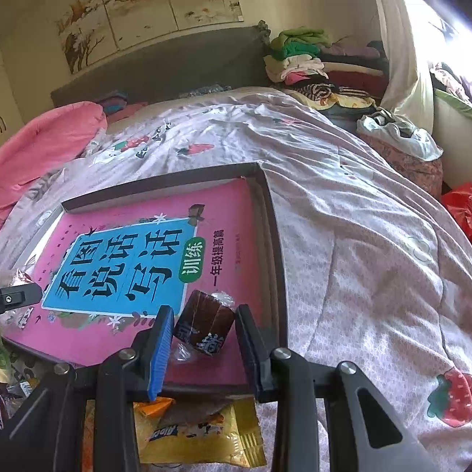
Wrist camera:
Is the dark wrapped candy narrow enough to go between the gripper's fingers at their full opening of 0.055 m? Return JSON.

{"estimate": true}

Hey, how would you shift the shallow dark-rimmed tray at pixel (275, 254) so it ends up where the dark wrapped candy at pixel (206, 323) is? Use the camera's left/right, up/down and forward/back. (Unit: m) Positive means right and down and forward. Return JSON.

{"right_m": -0.047, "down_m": 0.035, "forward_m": -0.037}

